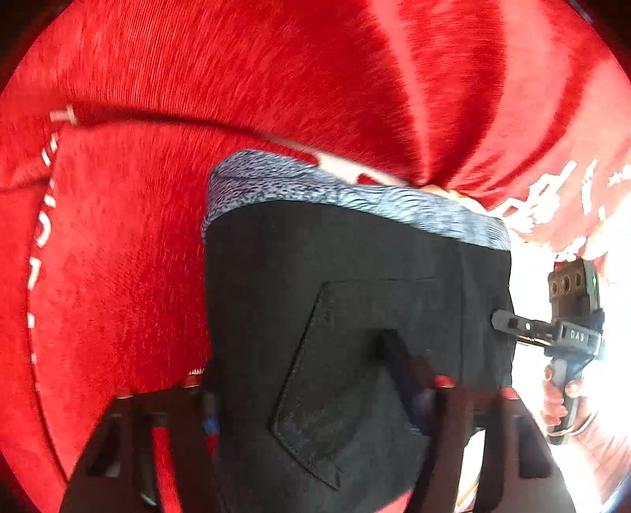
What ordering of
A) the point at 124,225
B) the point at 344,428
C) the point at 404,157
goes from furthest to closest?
the point at 404,157 → the point at 124,225 → the point at 344,428

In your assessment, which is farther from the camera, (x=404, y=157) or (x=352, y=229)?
(x=404, y=157)

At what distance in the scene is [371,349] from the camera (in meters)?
0.13

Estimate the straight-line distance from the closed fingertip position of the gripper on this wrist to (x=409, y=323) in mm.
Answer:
61

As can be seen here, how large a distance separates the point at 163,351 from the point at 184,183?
0.13 meters

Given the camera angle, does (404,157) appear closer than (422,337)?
No

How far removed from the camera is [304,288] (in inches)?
4.80

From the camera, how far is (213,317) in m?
0.12

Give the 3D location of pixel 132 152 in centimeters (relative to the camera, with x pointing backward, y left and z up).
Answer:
(-13.9, 14.9, 9.4)

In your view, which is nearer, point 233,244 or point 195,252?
point 233,244

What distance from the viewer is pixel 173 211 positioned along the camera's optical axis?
162mm

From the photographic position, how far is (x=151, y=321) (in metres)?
0.15

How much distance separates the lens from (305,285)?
0.403 ft

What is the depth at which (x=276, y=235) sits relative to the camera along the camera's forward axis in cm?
12.6

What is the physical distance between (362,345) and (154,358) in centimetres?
14.9

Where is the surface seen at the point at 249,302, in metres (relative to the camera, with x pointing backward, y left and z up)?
(-0.113, 0.032, -0.016)

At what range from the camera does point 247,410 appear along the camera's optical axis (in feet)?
0.30

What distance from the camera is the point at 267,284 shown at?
11.7cm

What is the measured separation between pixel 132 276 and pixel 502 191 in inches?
16.11

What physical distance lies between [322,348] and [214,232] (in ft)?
0.29

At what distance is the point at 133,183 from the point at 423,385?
22.7cm

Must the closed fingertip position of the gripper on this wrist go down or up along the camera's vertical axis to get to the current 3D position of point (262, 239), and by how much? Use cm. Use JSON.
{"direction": "up", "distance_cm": 5.0}

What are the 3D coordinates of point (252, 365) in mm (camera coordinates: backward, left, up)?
(-101, 29, -44)

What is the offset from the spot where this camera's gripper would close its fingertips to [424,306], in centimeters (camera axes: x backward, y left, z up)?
(-2.1, -7.3, 0.9)

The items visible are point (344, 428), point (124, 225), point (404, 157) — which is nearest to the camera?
point (344, 428)

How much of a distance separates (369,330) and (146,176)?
7.77 inches

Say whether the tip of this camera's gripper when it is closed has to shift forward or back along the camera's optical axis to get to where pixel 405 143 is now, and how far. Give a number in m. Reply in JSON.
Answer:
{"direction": "forward", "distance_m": 0.045}
